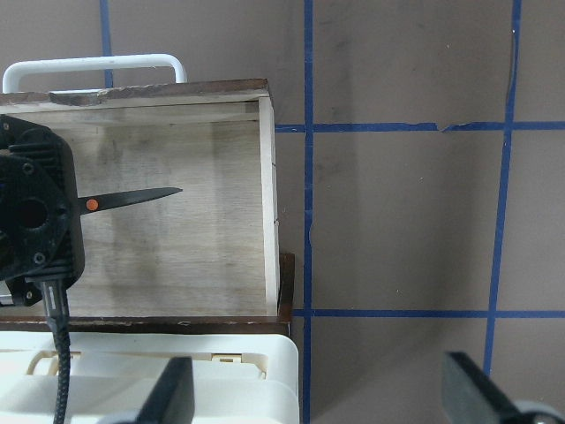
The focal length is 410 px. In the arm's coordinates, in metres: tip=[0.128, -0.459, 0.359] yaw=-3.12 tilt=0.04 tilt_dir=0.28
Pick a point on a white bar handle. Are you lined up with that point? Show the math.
White bar handle: at (18, 70)
Going straight down, the gripper lands at: (307, 226)
Error right in the image ≈ -0.256 m
Error up in the image ≈ 0.168 m
Image right, in the arm's axes = (cos(yaw), sin(yaw)) = (cos(-3.12), sin(-3.12)) = (-1.000, -0.022)
Image up, in the arm's axes = (-sin(yaw), cos(yaw)) = (0.022, -1.000)
Move = error right × image right + error up × image up = -0.256 × (-1.000, -0.022) + 0.168 × (0.022, -1.000) = (0.260, -0.162) m
Goal = tip + move = (0.128, -0.459) + (0.260, -0.162) = (0.388, -0.621) m
Distance to move = √(0.260² + (-0.162)²) = 0.306 m
Lined up (within 0.02 m)? 0.306 ≥ 0.02, so no
